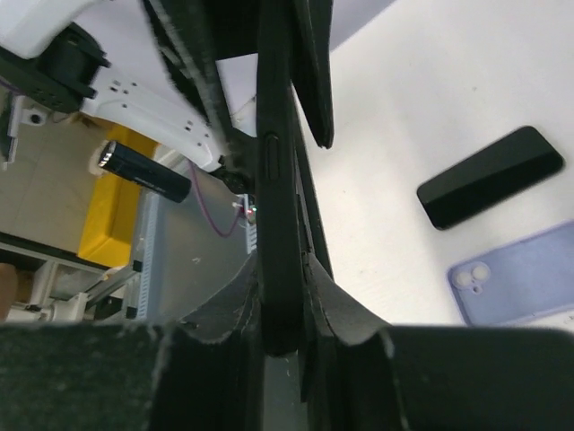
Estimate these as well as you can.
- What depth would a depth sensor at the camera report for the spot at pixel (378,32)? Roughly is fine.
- 625mm
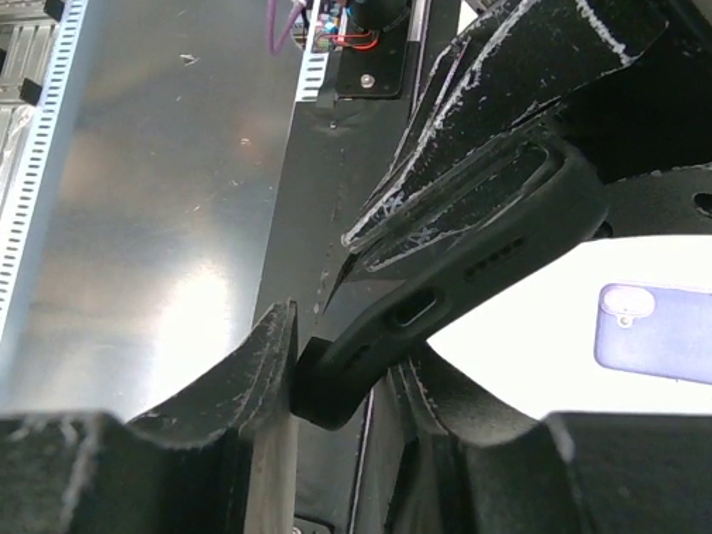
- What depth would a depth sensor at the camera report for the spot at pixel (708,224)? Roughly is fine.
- 131mm
